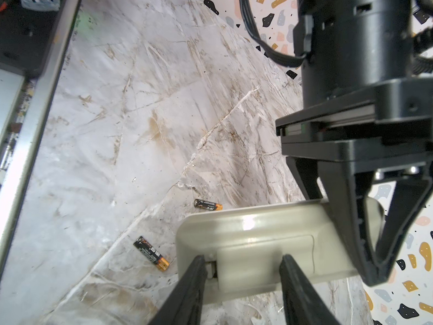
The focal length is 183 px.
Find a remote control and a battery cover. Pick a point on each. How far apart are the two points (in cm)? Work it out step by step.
Remote control: at (254, 225), depth ≈ 10.2 cm
Battery cover: at (252, 253), depth ≈ 9.9 cm
Offset across the image ≈ 1.3 cm
Depth offset = 10.2 - 9.9 = 0.3 cm
Straight-line distance = √(offset across the image² + depth offset²) = √(1.3² + 0.3²) = 1.3 cm
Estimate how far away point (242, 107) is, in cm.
41.3
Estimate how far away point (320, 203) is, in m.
0.11
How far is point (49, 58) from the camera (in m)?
0.20
